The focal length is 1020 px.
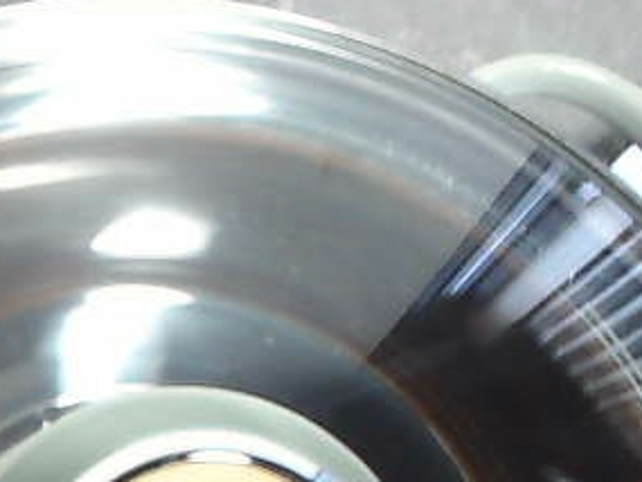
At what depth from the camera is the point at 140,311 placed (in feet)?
0.66

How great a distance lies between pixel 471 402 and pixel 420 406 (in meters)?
0.01

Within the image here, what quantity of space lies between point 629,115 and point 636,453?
0.08 metres

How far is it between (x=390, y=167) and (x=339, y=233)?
1.7cm

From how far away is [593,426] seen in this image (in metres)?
0.20

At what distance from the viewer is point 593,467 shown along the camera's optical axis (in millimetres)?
198

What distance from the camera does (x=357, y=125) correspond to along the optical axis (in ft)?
0.69

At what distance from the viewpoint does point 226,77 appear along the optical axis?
8.13 inches

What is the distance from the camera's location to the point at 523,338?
209 millimetres

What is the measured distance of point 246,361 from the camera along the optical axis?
0.670 ft

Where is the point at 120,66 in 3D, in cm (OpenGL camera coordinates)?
(-3.9, 3.4, -20.2)

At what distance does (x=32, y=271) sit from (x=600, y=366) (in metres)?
0.11

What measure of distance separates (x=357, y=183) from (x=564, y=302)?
0.155 ft

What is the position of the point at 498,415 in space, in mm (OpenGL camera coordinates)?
(35, -35, -208)

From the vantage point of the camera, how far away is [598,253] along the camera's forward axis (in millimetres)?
210

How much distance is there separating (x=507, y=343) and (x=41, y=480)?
0.376ft

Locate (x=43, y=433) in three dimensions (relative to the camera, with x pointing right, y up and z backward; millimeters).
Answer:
(-37, -25, -132)

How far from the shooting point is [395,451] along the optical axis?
0.676 feet
